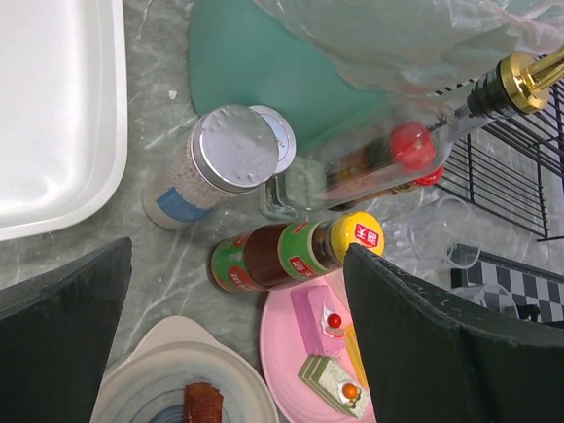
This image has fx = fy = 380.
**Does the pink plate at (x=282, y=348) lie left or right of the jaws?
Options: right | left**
right

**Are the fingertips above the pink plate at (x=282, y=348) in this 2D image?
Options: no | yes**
yes

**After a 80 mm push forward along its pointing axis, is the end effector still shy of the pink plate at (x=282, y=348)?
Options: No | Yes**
No

